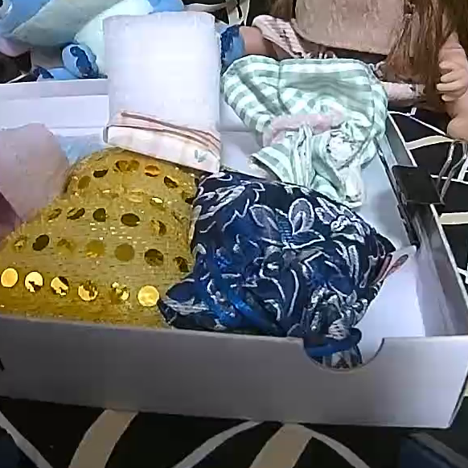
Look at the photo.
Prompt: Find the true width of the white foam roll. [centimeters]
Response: approximately 4.6 centimetres

